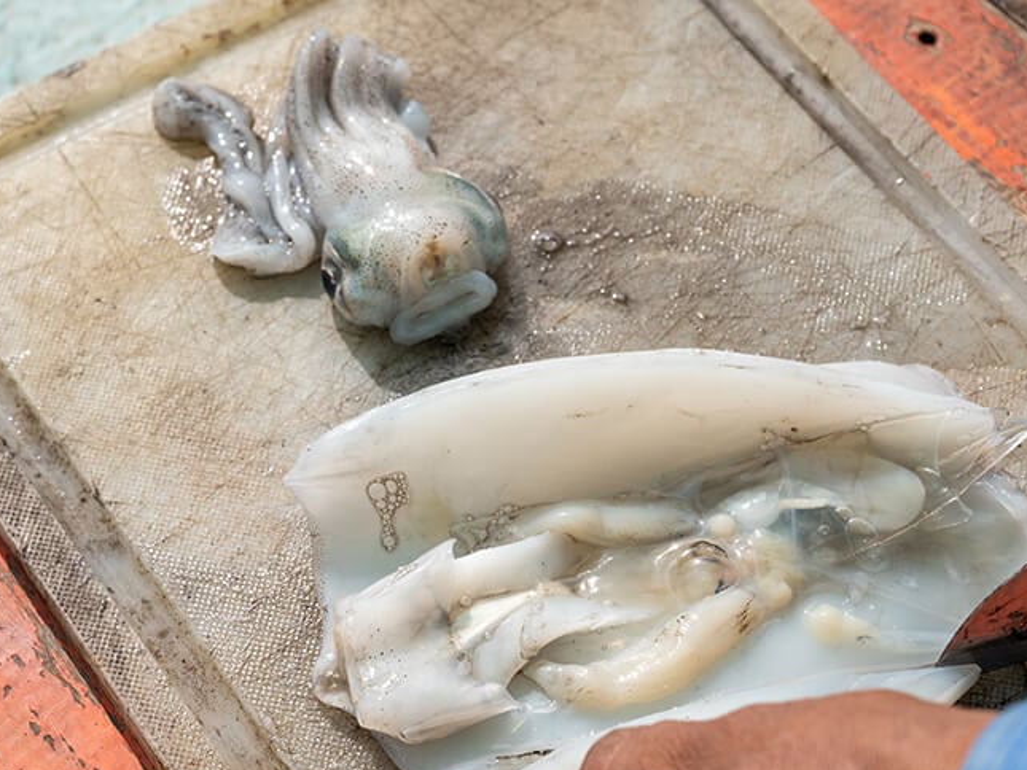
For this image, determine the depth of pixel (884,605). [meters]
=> 0.453
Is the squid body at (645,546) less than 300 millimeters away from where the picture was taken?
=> No.
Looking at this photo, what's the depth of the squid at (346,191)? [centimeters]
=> 50.8
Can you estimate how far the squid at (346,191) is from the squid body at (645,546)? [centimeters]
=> 11.6
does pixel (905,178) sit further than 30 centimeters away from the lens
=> Yes.
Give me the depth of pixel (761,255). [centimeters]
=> 50.9
